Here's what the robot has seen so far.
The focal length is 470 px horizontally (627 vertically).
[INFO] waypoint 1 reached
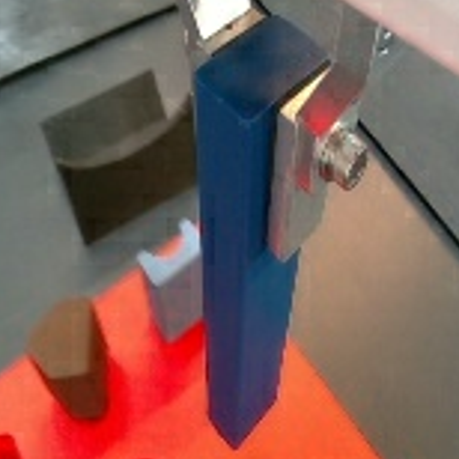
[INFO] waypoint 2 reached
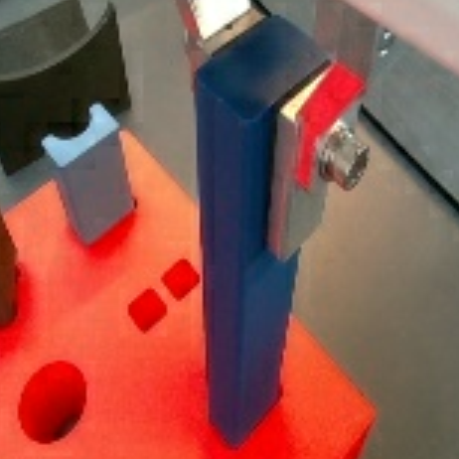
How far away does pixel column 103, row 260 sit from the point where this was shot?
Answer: 28.6 cm.
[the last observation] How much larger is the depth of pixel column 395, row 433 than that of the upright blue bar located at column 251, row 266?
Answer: 12.8 cm.
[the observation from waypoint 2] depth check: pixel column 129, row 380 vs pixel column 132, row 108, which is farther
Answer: Pixel column 132, row 108.
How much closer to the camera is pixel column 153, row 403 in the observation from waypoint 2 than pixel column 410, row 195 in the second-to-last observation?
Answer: 20.5 cm.
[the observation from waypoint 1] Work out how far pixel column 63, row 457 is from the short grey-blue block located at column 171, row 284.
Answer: 10.4 cm.
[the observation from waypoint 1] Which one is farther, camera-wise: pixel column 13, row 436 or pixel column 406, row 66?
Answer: Pixel column 406, row 66.
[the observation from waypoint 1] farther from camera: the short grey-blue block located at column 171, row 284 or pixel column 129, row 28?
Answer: Pixel column 129, row 28.
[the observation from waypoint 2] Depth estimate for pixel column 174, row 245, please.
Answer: 29.0 cm.
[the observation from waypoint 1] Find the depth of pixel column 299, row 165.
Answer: 12.0 cm.
